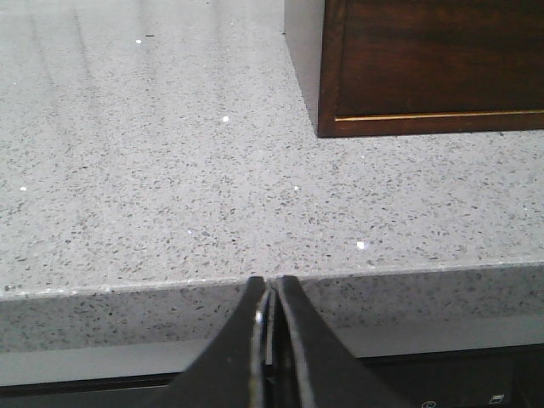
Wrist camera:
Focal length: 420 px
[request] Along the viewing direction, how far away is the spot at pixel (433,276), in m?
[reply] approx. 0.186 meters
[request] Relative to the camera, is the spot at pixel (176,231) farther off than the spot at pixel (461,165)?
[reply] no
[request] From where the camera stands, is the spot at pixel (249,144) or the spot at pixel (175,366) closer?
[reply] the spot at pixel (175,366)
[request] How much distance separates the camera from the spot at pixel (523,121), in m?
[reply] approx. 0.282 meters
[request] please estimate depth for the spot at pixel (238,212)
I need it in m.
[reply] approx. 0.220 meters
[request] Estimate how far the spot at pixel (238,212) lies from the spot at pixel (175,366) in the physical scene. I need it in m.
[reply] approx. 0.082 meters
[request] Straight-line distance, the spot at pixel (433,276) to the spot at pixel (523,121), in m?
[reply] approx. 0.159 meters
